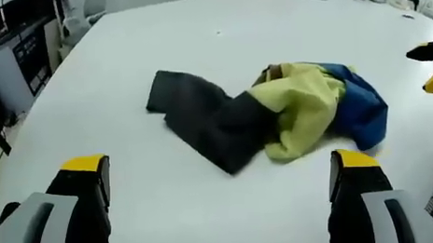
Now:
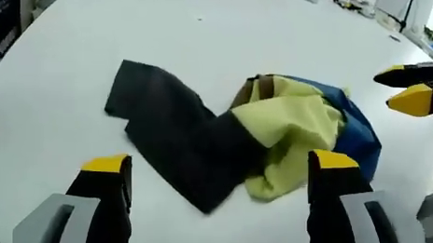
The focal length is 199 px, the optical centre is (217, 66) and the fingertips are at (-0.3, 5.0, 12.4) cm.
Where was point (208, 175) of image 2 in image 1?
[230, 144]
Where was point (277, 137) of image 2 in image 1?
[283, 103]
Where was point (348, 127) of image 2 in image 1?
[349, 92]
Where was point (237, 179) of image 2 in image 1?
[257, 145]
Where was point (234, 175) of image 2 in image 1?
[254, 142]
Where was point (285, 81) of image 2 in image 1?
[291, 65]
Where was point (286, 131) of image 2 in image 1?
[291, 98]
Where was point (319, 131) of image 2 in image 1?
[318, 94]
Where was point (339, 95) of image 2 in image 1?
[342, 70]
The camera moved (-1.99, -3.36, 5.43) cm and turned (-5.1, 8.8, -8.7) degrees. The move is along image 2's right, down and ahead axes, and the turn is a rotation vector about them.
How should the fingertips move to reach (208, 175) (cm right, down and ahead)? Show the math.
Match in image 1: (230, 144)
Lens distortion: too large to triangulate
Depth ≈ 15.8 cm
Right of the camera ≈ -0.8 cm
Down from the camera ≈ 9.7 cm
From the fingertips = (right, down, depth) - fingertips = (-0.8, 9.7, 15.8) - (-0.3, 5.0, 12.4) = (-0.5, 4.7, 3.4) cm
Between the fingers? no
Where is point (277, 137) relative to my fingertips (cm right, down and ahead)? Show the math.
Match in image 1: (283, 103)
Lens distortion: too large to triangulate
Depth ≈ 16.0 cm
Right of the camera ≈ 5.3 cm
Down from the camera ≈ 6.2 cm
From the fingertips = (right, down, depth) - fingertips = (5.3, 6.2, 16.0) - (-0.3, 5.0, 12.4) = (5.6, 1.2, 3.6) cm
Between the fingers? no
